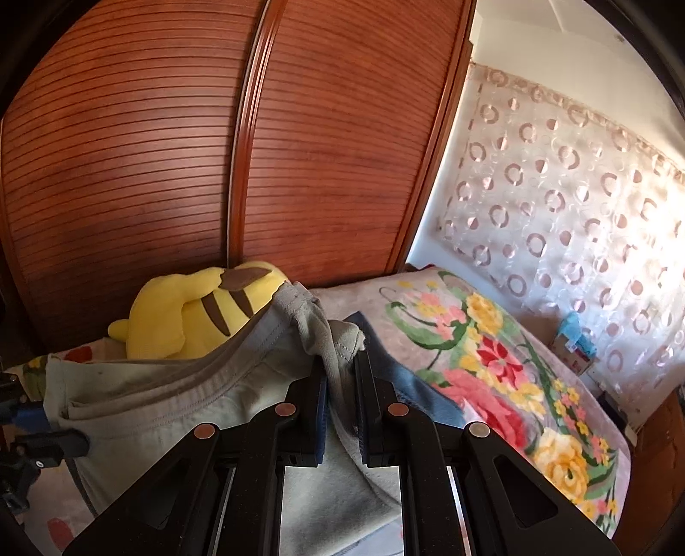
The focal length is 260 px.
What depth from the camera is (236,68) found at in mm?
426

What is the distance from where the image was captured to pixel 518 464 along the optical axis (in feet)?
0.160

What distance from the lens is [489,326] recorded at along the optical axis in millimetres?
840

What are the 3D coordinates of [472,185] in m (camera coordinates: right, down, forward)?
(0.914, -0.768, 1.674)

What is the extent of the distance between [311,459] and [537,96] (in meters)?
2.076

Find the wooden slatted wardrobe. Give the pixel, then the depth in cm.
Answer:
(214, 150), 52.6 cm

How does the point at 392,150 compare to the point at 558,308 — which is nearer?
the point at 392,150

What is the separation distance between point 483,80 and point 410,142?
4.058 ft

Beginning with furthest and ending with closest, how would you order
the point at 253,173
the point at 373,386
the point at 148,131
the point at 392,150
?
the point at 392,150 > the point at 253,173 > the point at 148,131 > the point at 373,386

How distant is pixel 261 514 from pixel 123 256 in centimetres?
68.8

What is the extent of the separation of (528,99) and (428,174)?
3.590 ft

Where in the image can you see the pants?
(171,402)

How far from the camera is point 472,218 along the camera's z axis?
68.55 inches

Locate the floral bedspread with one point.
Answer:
(492, 364)

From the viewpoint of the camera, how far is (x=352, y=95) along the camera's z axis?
0.668 metres

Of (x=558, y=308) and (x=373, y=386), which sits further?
(x=558, y=308)

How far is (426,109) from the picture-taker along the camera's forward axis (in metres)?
0.864

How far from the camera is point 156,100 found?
1.190 feet

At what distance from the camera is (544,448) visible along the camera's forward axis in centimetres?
48.2

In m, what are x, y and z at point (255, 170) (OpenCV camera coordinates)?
(-0.218, -0.326, 0.648)
